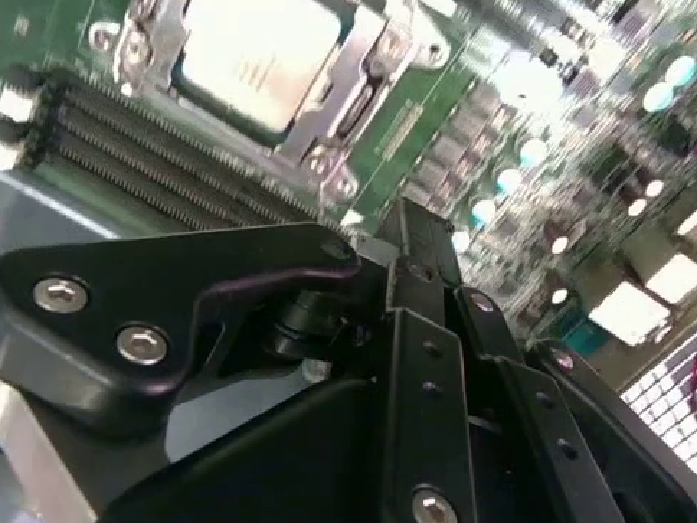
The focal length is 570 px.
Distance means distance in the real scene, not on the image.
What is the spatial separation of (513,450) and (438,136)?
128 millimetres

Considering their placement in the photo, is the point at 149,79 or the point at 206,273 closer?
the point at 206,273

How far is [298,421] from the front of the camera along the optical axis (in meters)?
0.078

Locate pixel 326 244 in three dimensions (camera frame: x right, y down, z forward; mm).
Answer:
(-4, -3, 115)

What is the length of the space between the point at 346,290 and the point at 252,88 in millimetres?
102

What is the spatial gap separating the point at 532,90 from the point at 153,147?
0.442 ft

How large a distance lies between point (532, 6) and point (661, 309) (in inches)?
4.25

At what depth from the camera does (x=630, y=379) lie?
19.6 cm

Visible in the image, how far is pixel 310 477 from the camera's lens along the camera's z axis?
71 millimetres

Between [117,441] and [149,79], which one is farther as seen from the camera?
[149,79]

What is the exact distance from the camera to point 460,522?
0.213ft

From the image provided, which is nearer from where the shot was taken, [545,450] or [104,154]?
[545,450]

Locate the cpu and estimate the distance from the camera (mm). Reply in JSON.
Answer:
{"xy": [261, 39], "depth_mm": 181}

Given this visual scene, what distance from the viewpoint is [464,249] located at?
0.213 m

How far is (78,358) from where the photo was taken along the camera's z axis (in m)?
0.068

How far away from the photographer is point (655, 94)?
173mm

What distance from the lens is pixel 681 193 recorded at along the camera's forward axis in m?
0.195

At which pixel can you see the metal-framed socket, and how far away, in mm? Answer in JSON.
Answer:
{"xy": [147, 7], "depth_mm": 182}

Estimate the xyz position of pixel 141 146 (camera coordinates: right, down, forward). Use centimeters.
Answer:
(-7.5, -4.2, 21.0)
